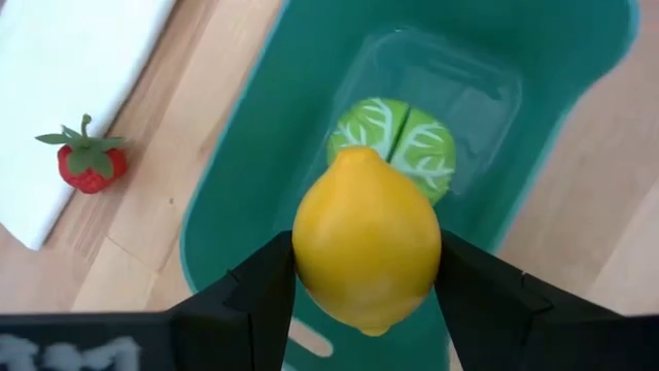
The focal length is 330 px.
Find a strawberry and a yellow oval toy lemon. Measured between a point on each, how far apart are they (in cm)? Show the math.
Strawberry: pixel (90, 156), depth ≈ 18.0 cm
Yellow oval toy lemon: pixel (367, 245), depth ≈ 8.1 cm
Gap across the image ≈ 14.4 cm
Depth gap = 18.0 - 8.1 = 9.9 cm
Total distance = √(gap across the image² + depth gap²) = √(14.4² + 9.9²) = 17.5 cm
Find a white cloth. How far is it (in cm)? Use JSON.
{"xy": [76, 42], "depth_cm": 21.2}
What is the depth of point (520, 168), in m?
0.127
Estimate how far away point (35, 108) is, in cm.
21.9
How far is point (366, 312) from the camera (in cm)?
8.5
